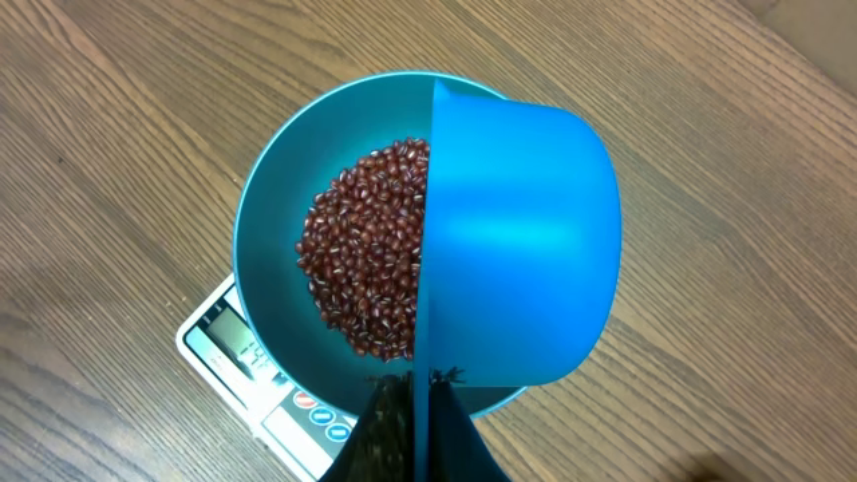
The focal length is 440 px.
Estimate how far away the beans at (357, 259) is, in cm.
25.2
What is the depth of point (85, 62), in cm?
31.0
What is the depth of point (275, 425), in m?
0.267
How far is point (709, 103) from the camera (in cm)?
32.8
